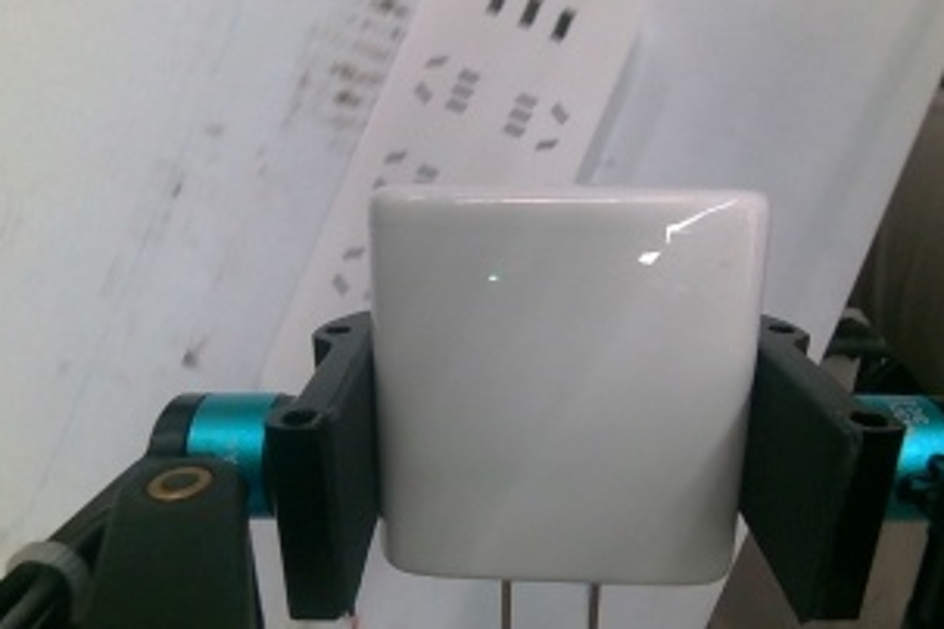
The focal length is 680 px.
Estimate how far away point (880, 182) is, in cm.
29.9
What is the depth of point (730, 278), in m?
0.09
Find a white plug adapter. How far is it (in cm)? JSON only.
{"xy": [568, 297], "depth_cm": 8.8}
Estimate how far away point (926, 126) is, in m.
0.44
